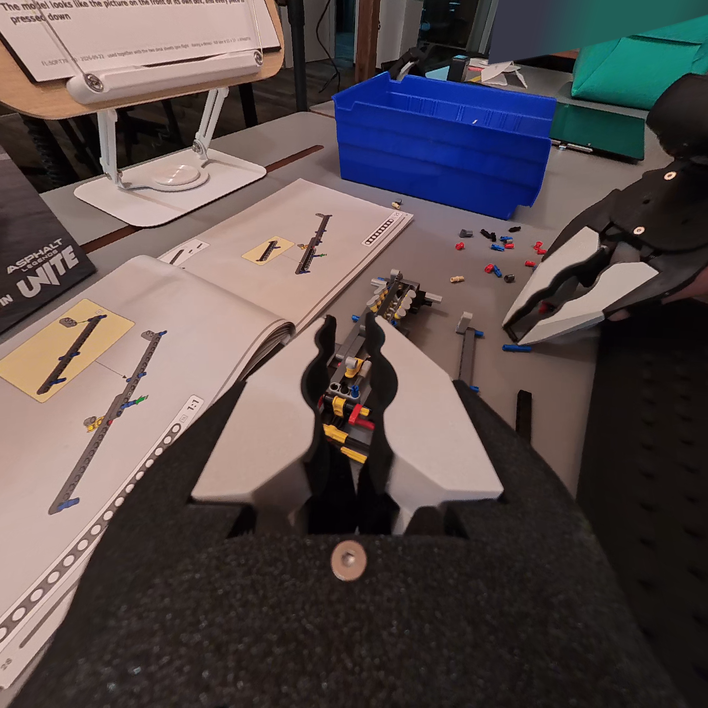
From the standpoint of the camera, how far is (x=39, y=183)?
5.189 feet

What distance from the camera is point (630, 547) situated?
162 mm

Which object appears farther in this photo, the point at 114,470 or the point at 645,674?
the point at 114,470

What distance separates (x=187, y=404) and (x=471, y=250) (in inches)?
13.70

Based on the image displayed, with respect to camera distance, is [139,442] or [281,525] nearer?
[281,525]

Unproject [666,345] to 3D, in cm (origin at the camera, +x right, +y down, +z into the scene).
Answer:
(27.0, -0.7, 25.7)

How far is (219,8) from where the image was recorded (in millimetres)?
324

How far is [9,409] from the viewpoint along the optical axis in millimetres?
210

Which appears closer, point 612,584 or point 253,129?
point 612,584

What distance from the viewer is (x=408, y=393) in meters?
0.09

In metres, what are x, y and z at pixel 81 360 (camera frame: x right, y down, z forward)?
(-0.215, 0.005, 0.235)

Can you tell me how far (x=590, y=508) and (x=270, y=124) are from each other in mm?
789

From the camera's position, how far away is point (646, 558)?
0.16 m

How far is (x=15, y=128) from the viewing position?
6.595ft

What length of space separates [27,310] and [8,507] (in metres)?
0.18

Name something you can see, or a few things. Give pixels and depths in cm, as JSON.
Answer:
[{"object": "open instruction booklet", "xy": [214, 306], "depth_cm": 25.6}, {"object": "blue bin", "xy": [440, 153], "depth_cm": 38.9}, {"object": "white document stand", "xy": [168, 191], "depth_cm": 41.3}, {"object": "grey table", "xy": [433, 229], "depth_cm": 39.5}, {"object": "chassis", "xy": [346, 406], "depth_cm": 20.1}]

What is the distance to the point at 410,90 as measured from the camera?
0.51m

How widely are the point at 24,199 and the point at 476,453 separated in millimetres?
372
